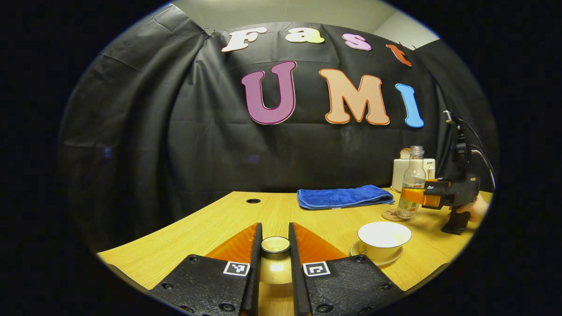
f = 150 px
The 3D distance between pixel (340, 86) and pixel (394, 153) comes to 17 inches.
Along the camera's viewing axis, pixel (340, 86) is 22 inches out.
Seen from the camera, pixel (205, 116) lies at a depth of 24 inches.
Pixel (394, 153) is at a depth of 22 inches.
